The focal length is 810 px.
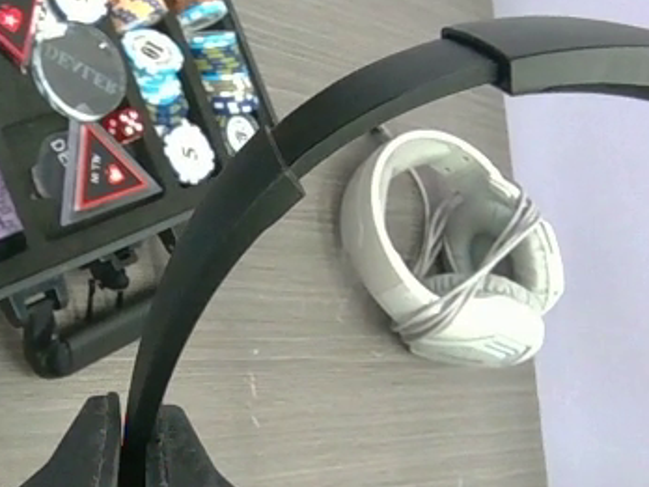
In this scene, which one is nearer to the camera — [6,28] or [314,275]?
[6,28]

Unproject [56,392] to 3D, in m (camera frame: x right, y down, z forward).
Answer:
(-0.160, 0.089, 0.460)

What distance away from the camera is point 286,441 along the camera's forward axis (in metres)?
0.590

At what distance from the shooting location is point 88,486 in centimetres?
9.4

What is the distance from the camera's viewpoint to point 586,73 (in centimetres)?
10.9

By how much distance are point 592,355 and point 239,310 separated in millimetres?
418

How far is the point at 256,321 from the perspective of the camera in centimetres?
59.3

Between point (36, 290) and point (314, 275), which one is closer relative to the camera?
point (36, 290)

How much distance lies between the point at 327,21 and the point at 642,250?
1.206 ft

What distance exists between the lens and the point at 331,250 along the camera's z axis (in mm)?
669

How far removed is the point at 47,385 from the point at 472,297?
1.116 ft

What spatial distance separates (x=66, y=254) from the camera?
0.429m

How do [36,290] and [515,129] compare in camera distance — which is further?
[515,129]

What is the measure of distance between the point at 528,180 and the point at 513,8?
0.193 meters

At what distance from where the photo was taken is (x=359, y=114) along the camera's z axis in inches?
4.21

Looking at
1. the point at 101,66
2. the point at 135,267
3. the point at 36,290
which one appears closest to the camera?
the point at 36,290

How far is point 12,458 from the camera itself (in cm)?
43.0

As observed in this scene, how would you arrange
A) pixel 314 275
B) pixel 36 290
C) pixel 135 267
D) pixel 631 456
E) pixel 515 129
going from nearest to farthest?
pixel 36 290 → pixel 135 267 → pixel 314 275 → pixel 631 456 → pixel 515 129

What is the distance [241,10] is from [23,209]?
0.305 metres

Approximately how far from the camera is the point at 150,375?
115mm

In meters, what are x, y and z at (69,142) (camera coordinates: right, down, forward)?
(-0.146, -0.059, 0.453)

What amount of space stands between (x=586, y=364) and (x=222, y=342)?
0.434 meters

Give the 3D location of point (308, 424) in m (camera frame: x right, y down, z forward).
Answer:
(-0.013, 0.136, 0.609)
